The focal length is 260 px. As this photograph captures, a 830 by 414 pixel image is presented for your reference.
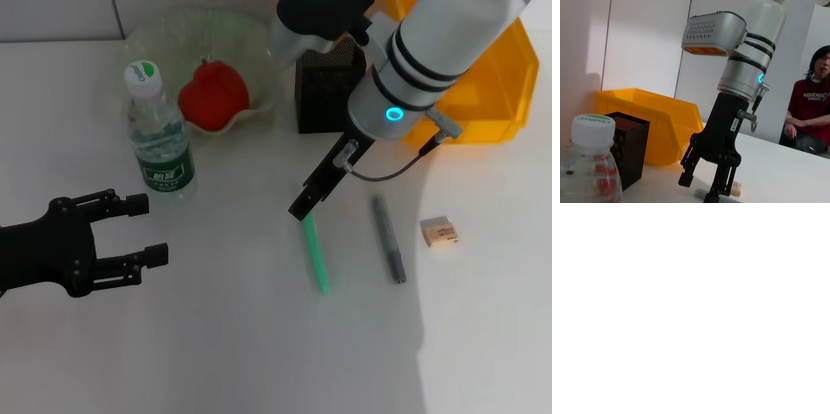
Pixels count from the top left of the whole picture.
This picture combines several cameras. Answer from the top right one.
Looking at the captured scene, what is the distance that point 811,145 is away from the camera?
201.7 cm

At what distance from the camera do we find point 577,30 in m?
0.480

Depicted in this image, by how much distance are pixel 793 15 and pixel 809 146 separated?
146.8 centimetres

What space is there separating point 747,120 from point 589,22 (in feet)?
2.022

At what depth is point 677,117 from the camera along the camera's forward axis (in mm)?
635

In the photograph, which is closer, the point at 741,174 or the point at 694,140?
the point at 694,140

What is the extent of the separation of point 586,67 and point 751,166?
438 millimetres

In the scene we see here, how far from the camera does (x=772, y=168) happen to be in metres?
0.647

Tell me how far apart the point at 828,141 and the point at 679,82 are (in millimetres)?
1630

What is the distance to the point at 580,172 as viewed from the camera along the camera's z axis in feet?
0.652

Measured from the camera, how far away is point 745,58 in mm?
373

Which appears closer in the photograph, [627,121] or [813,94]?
[627,121]

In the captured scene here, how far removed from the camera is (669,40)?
827mm

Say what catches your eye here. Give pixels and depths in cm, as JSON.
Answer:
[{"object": "person", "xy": [813, 106], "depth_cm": 223.1}]

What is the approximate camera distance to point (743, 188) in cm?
51.5

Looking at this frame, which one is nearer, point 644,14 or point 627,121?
point 627,121

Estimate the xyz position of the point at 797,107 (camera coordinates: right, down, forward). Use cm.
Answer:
(94.8, 4.5, 233.0)

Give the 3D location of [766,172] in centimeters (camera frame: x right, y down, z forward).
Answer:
(17.4, 16.5, 61.0)
